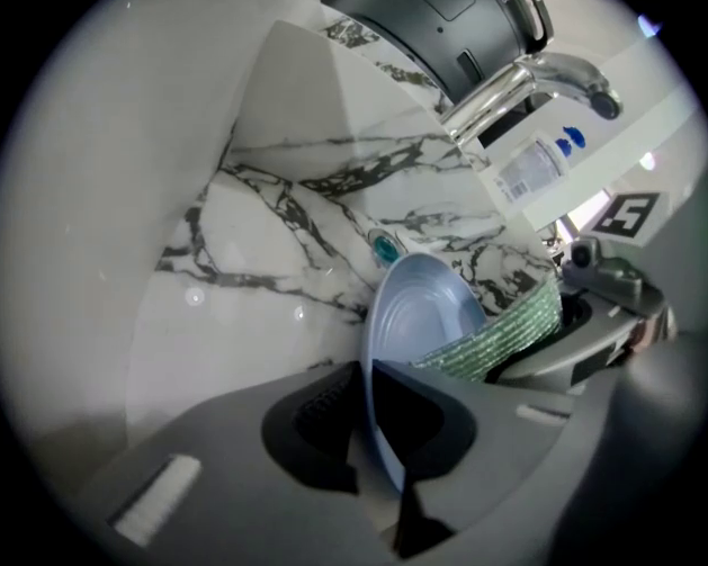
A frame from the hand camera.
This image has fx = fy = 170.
Would the spot at [376, 218] be farther from the viewpoint than the round pale-blue plate seen at [421, 316]? True or false? Answer: true
Is it the spot at [275, 342] or the spot at [403, 221] that's farther from the camera? Answer: the spot at [403, 221]
Please compute the straight-line distance between the spot at [376, 218] and the round pale-blue plate seen at [421, 316]. Round it. Answer: 14 centimeters
Can you tell how far the spot at [406, 359] is from the camera? Round it. Answer: 14 centimeters
Length of the straight line joining the spot at [250, 158] and the spot at [275, 342]? Round it. Answer: 17 centimeters
